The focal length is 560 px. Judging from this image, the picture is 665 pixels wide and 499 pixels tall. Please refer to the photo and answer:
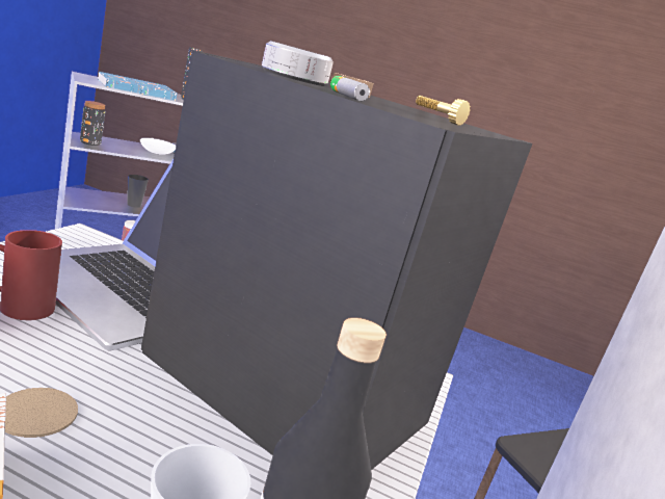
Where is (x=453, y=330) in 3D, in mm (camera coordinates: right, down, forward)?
(164, 109, 753)

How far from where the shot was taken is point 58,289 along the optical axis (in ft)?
2.963

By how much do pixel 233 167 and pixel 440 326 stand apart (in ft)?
1.058

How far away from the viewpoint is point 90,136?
1971 millimetres

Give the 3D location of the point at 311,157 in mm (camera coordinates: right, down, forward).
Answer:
(-23, -99, 600)

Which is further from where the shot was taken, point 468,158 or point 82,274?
point 82,274

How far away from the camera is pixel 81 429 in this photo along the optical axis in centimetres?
64.3

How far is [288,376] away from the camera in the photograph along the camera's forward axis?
655mm

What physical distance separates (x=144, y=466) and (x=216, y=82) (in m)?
0.449

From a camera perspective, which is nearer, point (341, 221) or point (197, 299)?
point (341, 221)

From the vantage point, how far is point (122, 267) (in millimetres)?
1035

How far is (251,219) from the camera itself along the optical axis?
661 mm

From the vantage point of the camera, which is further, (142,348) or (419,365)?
(142,348)

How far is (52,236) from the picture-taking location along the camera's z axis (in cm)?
84.7

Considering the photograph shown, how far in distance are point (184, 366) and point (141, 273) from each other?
32.8 centimetres

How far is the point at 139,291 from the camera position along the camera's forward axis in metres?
0.966

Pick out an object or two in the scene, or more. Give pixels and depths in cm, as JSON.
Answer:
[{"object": "battery", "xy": [350, 87], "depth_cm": 59.7}, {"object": "can", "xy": [296, 63], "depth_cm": 65.5}, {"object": "coaster", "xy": [38, 412], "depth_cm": 64.6}, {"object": "bolt", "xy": [453, 110], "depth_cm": 64.6}]

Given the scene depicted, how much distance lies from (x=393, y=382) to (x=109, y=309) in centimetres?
49.4
